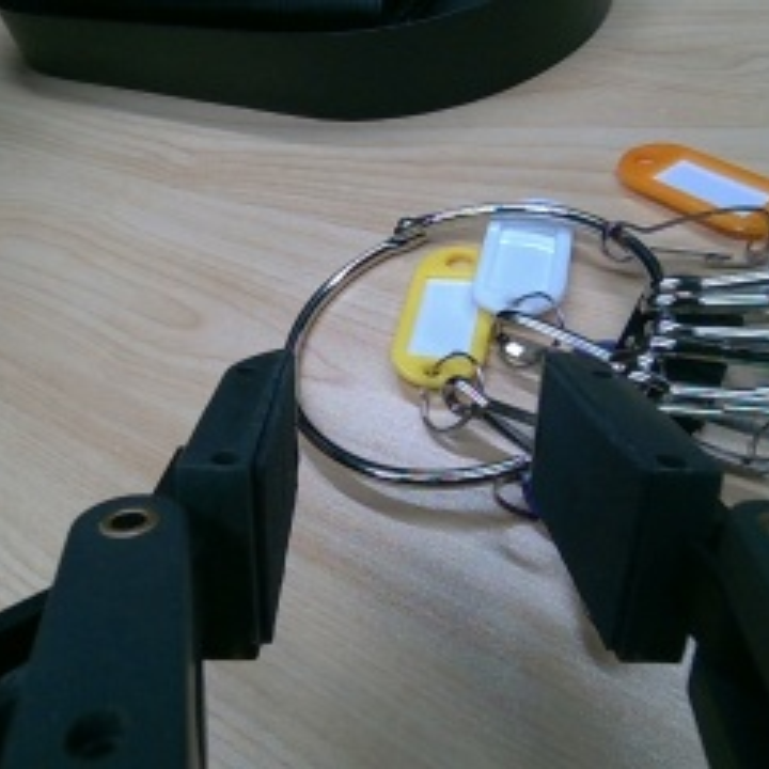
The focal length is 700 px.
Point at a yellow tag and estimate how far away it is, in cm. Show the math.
Location: (443, 322)
Edge pixels: (404, 304), (487, 329)
Apparent size = √((487 - 404)² + (329 - 304)²) = 87 px
Real size ≈ 2.2 cm
Distance = focal length × real size / apparent size = 700 × 2.2 / 87 = 17.7 cm
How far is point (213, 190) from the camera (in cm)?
22.8
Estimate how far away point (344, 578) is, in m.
0.135
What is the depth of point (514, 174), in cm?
20.2
